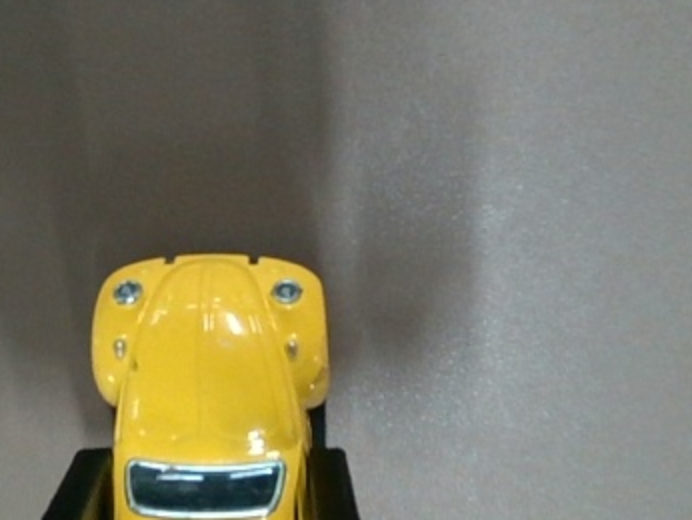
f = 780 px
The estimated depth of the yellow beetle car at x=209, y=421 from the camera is 129 millimeters.
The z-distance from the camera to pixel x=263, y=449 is 131 millimeters.
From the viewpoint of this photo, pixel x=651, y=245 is 165 millimeters away.
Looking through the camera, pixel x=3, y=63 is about 147 millimeters away.
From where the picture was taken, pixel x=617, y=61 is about 154 millimeters away.
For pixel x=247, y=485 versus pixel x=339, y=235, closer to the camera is pixel x=247, y=485.
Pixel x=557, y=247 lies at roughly 164 millimeters from the camera.
